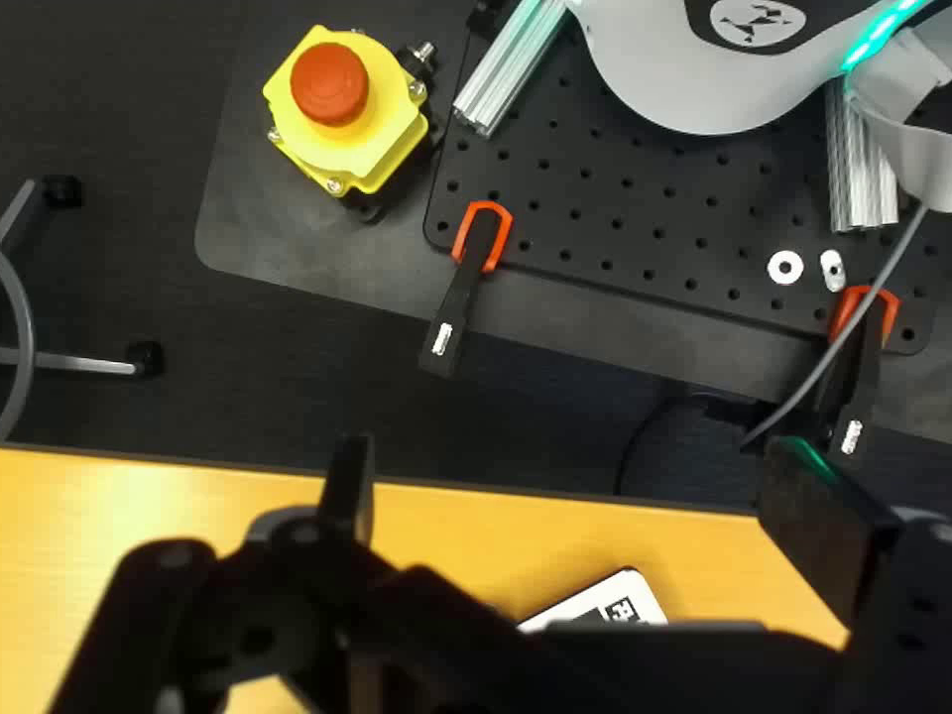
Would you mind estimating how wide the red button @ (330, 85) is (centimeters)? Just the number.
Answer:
3.8
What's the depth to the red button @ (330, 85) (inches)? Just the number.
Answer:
13.8
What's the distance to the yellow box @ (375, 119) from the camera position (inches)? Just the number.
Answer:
14.9
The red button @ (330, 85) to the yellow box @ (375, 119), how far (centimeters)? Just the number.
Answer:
3.4
